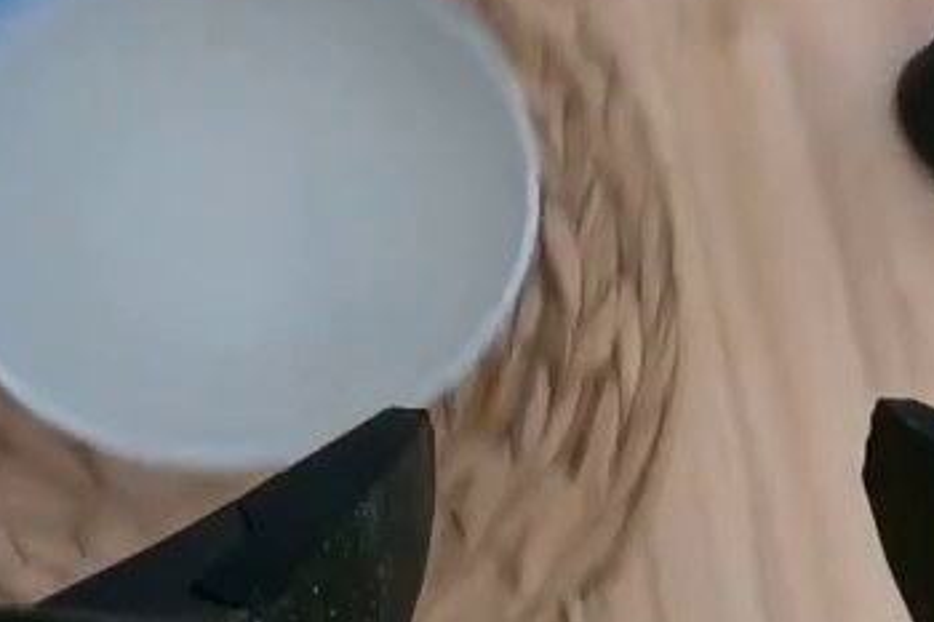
Operator: How far should you strafe to line up with the bowl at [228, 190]?
A: 11.6 centimeters right
B: 11.6 centimeters left
Robot: B
Operator: How far should I advance the hand so its fingertips are level with the bowl?
A: 9.9 centimeters
B: 15.4 centimeters
Robot: B
